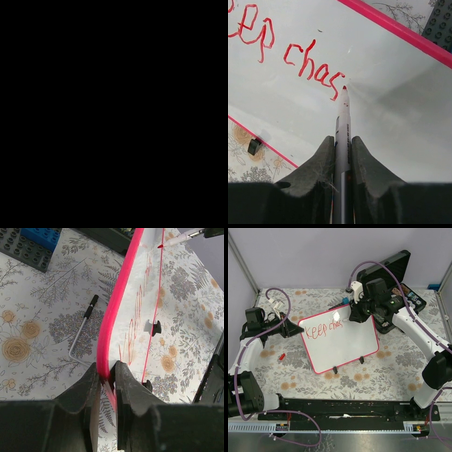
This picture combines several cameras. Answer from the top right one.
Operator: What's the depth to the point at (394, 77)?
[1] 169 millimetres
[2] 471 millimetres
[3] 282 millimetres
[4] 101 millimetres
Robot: [1] 169 millimetres
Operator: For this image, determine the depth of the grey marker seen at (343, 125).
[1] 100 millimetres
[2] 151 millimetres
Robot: [2] 151 millimetres
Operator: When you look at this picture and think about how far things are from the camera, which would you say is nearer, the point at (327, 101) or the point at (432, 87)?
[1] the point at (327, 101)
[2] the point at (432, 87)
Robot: [2] the point at (432, 87)
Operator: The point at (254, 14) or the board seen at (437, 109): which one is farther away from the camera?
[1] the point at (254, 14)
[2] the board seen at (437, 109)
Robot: [1] the point at (254, 14)
